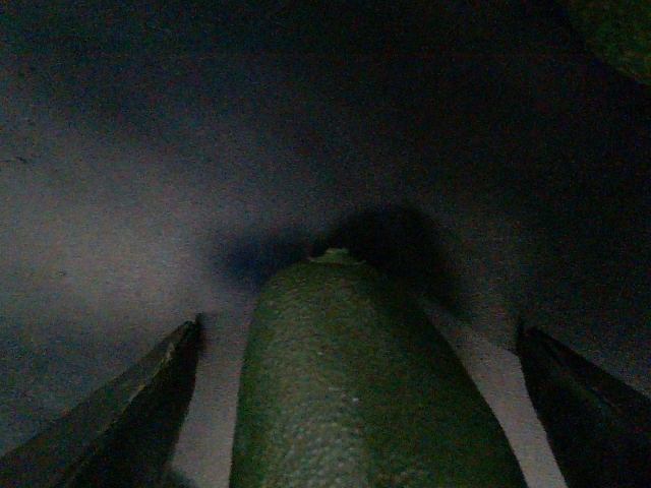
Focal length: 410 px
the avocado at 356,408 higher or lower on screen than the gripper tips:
Lower.
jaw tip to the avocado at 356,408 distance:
4.3 centimetres.
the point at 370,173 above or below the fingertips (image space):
Above.
